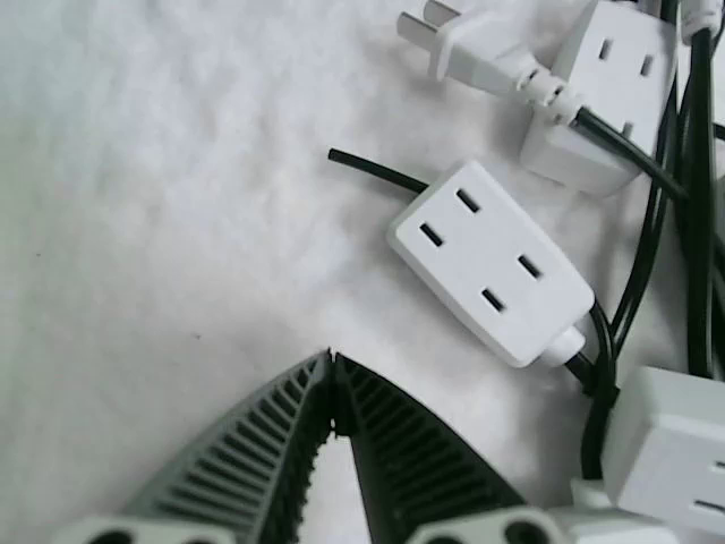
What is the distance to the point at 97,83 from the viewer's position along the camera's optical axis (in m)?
0.130

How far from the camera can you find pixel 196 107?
5.13 inches

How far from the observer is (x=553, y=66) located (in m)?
0.134

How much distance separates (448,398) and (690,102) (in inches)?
3.71

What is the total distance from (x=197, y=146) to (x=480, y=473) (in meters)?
0.098

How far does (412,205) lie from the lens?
0.404 feet

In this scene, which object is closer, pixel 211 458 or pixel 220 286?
pixel 211 458

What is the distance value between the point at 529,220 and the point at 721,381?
5.8cm

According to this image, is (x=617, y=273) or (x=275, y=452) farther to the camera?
(x=617, y=273)

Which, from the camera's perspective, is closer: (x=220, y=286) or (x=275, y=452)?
(x=275, y=452)

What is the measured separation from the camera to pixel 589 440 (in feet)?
0.402

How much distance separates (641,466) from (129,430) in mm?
112

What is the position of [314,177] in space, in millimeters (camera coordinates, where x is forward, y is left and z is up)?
(129, 9, 22)

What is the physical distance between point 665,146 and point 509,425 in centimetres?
7.9

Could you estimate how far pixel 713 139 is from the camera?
0.409 feet

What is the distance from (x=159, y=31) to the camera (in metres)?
0.132

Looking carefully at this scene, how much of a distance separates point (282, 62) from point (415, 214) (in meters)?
0.053

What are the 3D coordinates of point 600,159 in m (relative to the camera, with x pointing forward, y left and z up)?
(0.126, -0.061, 0.026)

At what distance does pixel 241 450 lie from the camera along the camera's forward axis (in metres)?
0.093

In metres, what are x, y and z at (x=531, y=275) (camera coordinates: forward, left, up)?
(0.118, -0.041, -0.002)

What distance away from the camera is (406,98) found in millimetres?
132
